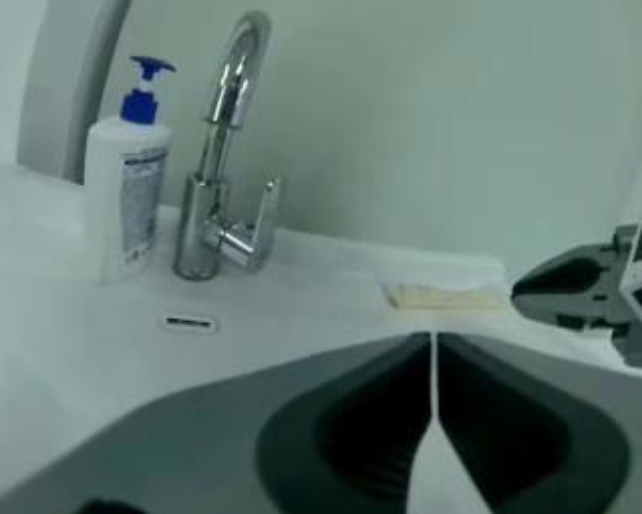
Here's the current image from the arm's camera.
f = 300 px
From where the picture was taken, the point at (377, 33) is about 419 mm away.
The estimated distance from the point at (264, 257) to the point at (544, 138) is 698 mm.
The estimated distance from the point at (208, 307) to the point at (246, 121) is 292 mm.
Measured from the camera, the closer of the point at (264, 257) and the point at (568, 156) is the point at (264, 257).
